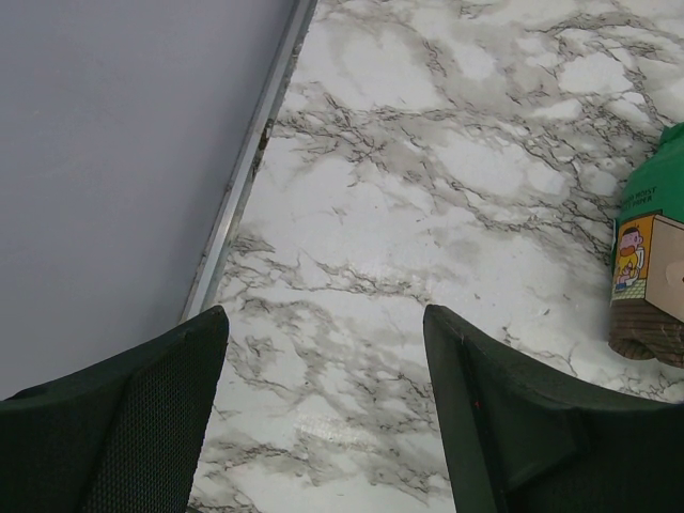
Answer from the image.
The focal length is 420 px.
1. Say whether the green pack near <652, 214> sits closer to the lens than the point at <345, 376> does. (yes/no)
Yes.
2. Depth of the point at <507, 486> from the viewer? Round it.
8 cm.
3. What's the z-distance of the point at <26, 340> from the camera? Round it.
24 cm.
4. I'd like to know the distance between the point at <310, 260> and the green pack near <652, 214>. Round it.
25 cm.
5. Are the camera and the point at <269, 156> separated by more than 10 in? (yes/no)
Yes.
